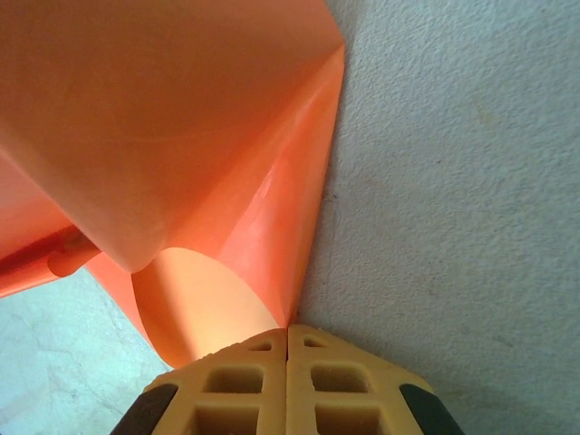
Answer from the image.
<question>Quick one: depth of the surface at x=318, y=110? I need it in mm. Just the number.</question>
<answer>72</answer>
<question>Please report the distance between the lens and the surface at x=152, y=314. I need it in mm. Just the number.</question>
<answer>117</answer>
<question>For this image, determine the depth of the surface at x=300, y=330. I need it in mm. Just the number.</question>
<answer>88</answer>
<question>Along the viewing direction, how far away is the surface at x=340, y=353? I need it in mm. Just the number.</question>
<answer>75</answer>
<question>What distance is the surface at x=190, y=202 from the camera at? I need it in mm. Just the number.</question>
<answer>83</answer>
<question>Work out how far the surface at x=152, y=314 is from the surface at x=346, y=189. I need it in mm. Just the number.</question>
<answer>80</answer>
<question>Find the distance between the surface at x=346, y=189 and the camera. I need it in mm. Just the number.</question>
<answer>77</answer>
